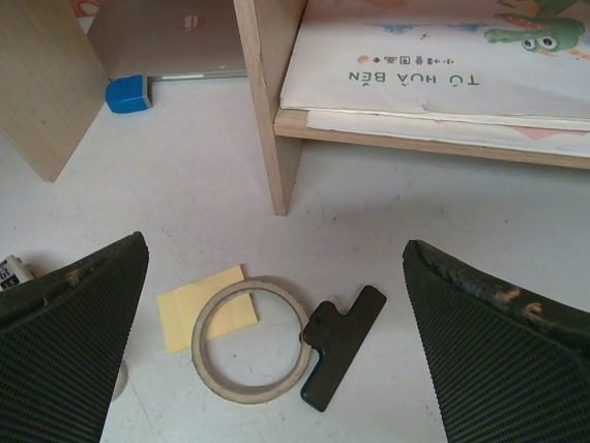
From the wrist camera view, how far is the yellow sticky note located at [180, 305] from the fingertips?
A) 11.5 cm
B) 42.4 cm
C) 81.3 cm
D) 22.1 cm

D

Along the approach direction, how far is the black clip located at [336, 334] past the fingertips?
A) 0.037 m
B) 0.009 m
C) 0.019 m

A

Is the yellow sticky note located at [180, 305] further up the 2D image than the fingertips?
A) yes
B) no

B

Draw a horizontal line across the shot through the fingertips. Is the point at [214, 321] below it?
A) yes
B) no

A

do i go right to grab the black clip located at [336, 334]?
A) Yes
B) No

A

